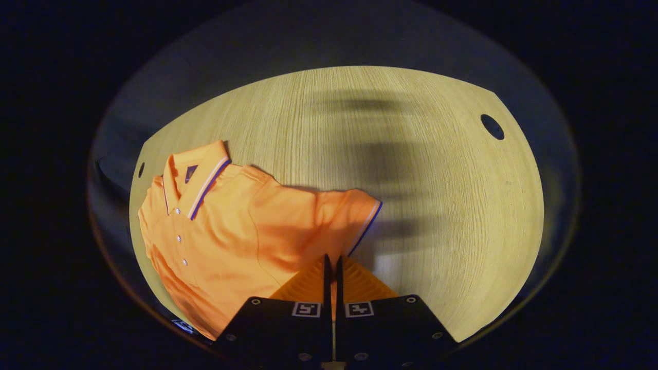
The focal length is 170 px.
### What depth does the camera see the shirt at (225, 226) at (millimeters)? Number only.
156

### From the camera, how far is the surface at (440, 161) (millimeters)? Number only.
148

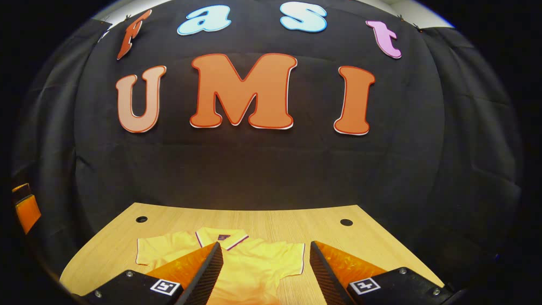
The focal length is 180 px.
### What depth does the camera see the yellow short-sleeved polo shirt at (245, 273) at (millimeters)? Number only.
315

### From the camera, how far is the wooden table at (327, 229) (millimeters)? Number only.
545

